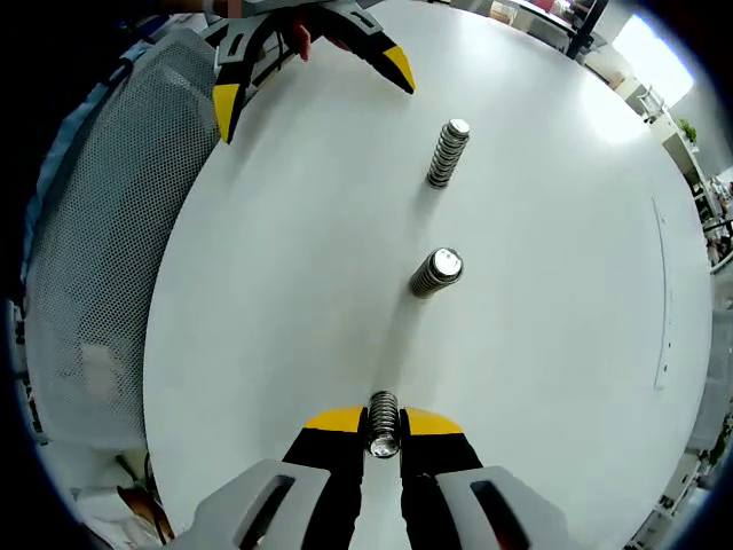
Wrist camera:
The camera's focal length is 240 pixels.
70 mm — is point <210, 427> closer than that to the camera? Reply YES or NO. NO.
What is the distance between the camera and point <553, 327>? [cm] 14.6 cm.
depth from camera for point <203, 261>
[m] 0.151 m.
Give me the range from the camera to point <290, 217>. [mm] 155 mm.
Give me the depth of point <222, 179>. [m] 0.161 m.
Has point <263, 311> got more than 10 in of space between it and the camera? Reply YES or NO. NO.
